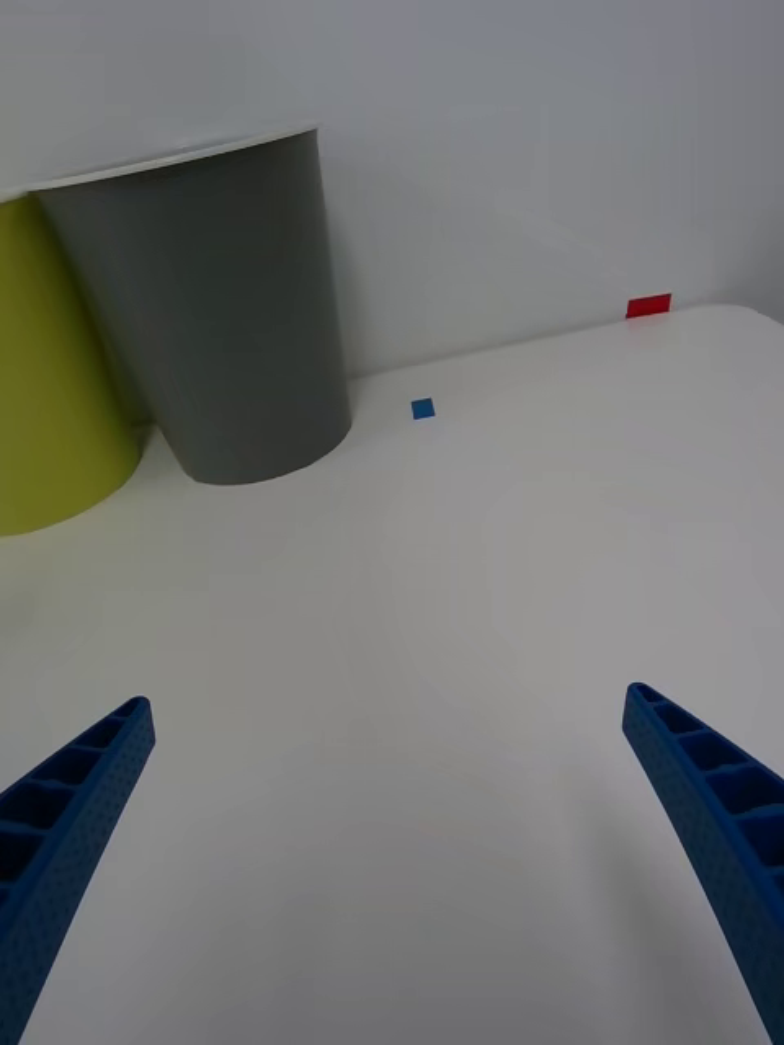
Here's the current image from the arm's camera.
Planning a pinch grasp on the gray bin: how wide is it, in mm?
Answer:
It measures about 175 millimetres.
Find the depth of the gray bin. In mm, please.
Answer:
443 millimetres, roughly.
